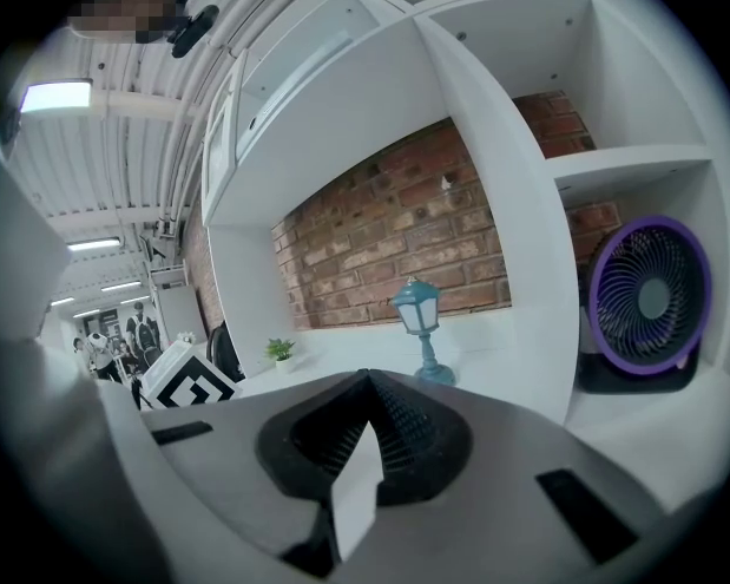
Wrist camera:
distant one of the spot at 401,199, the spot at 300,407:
the spot at 401,199
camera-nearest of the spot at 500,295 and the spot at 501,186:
the spot at 501,186
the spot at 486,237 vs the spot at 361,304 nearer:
the spot at 486,237
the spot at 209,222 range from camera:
444 millimeters
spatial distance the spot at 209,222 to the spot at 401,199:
601 millimeters
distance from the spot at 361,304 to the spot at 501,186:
490 millimeters
